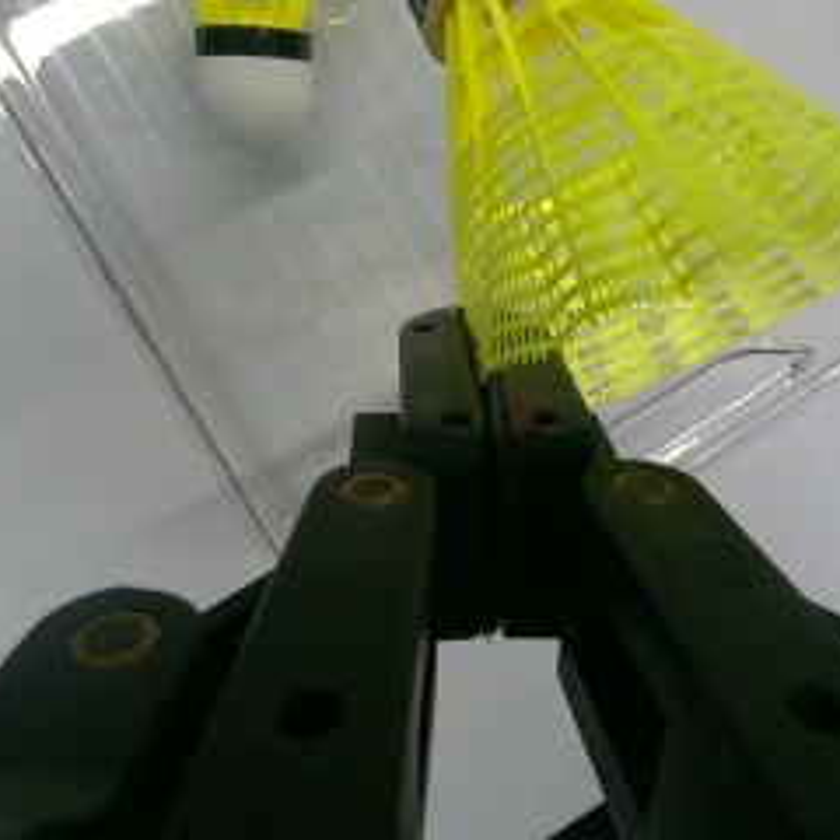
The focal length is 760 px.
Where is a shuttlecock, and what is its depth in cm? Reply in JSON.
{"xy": [253, 43], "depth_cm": 16.4}
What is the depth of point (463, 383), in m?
0.100
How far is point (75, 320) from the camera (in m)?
0.190
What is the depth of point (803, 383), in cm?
24.0
